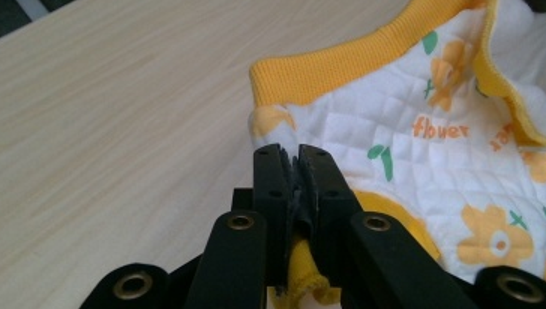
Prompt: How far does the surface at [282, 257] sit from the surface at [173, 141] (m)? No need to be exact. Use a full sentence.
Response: Measured in 3D, the distance from the surface at [173, 141] to the surface at [282, 257] is 0.18 meters.

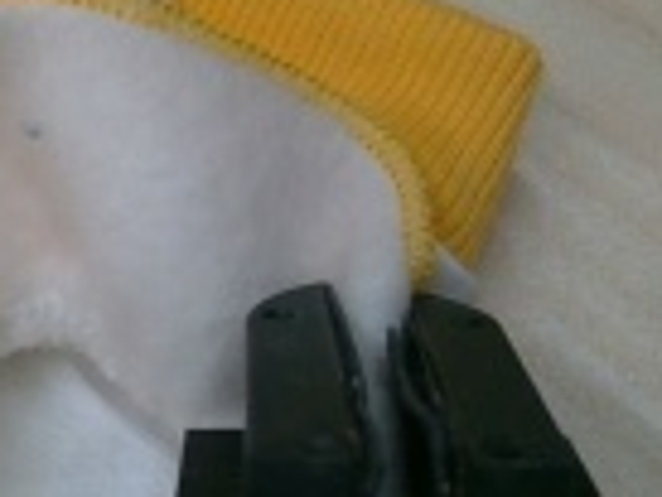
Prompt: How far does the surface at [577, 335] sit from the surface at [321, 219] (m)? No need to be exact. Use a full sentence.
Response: Measured in 3D, the distance from the surface at [321, 219] to the surface at [577, 335] is 0.04 meters.

